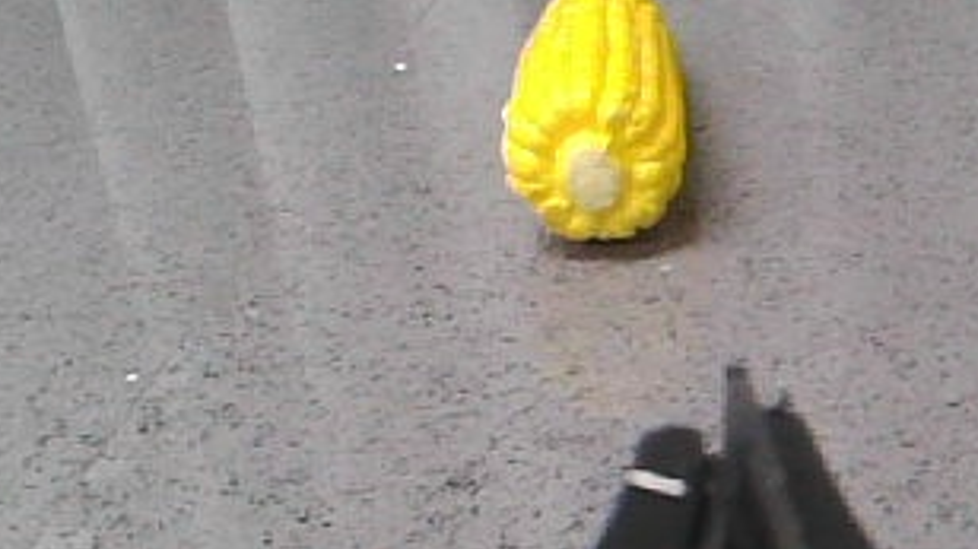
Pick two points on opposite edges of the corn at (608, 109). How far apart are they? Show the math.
Real span ~ 5.0 cm
Edges: (503, 109), (687, 109)
Span in the image = 687 - 503 = 184 px
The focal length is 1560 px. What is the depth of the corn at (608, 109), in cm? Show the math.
Depth = focal length * real span / span in the image = 1560 * 5.0 / 184 = 42.4 cm
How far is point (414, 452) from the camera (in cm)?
33.3
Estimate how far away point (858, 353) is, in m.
0.355
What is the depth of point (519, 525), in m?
0.304
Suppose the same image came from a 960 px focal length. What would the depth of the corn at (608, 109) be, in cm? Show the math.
Depth = focal length * real span / span in the image = 960 * 5.0 / 184 = 26.1 cm
